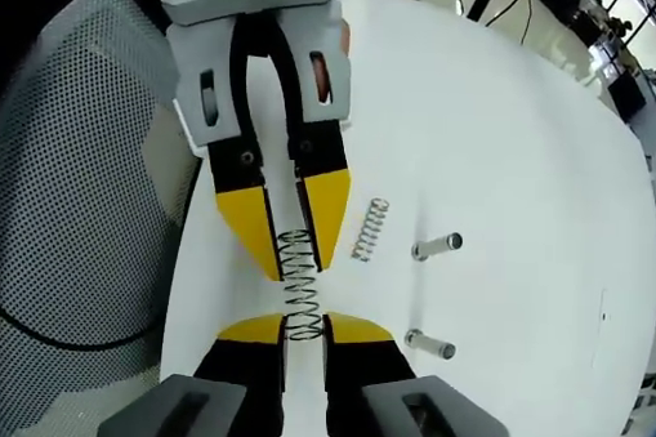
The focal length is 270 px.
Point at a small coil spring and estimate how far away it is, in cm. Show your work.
Position in the image: (378, 208)
Edges: (359, 260), (381, 199)
Apparent size = √((381 - 359)² + (260 - 199)²) = 65 px
Real size ≈ 5.4 cm
Distance from the camera = focal length × real size / apparent size = 270 × 5.4 / 65 = 22.4 cm
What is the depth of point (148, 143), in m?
0.202
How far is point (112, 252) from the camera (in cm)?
17.2
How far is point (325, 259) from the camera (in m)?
0.126
